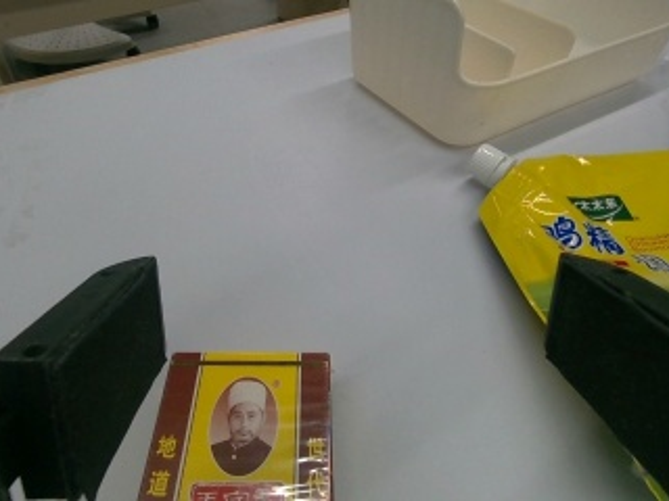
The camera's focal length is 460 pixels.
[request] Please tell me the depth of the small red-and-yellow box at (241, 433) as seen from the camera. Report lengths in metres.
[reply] 0.15 metres
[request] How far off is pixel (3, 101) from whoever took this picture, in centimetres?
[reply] 33 centimetres
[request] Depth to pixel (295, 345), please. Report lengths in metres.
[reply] 0.20 metres
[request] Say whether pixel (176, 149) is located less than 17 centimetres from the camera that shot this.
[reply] no
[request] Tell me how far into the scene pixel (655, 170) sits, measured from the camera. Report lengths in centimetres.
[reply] 28 centimetres
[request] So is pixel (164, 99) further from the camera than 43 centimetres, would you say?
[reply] no
